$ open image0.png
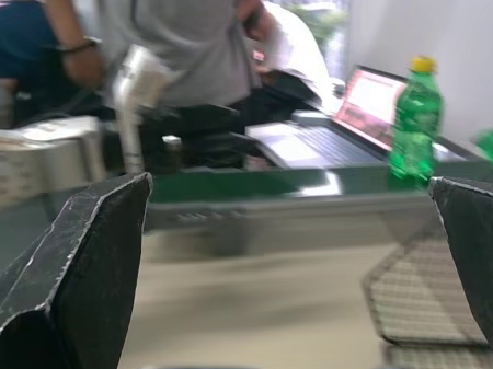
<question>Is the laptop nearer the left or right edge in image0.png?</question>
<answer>Right.</answer>
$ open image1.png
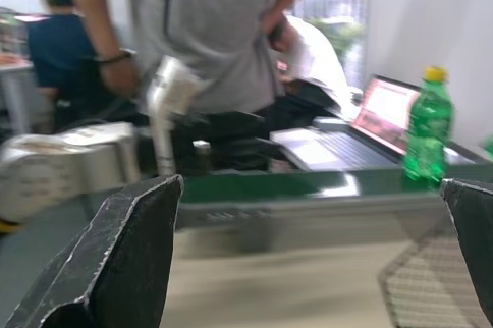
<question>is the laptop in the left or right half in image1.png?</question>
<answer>Right.</answer>
